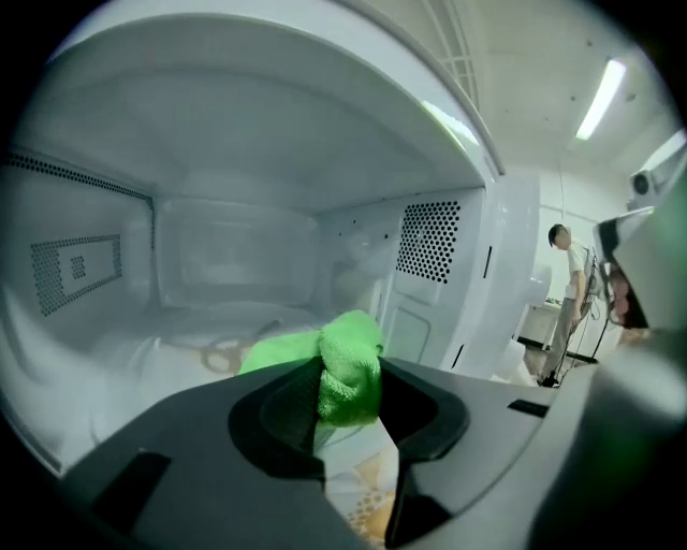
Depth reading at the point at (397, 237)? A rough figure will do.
About 14 centimeters
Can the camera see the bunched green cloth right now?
Yep
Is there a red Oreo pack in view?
Nope
